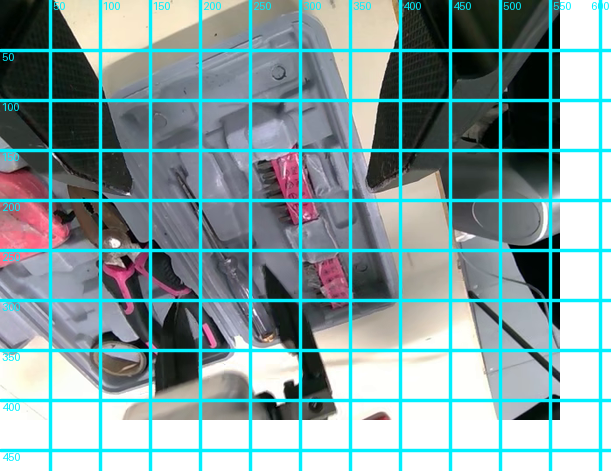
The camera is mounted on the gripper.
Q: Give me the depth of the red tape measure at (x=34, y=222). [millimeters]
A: About 191 mm from the camera.
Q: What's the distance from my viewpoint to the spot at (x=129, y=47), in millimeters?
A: I'd estimate 173 mm.
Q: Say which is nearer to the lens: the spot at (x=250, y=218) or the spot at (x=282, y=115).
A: Should be the spot at (x=282, y=115).
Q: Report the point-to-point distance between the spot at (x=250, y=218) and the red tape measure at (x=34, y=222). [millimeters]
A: Just about 123 mm.
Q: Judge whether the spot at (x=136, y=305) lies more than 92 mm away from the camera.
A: Yep
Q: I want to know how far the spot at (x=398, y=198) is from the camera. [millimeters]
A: Depth: 271 mm.
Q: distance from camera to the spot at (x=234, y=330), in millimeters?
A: Maybe 245 mm.
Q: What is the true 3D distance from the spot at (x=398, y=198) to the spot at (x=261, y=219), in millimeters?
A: Approximately 119 mm.
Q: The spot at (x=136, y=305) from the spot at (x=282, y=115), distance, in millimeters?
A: They're about 158 mm apart.
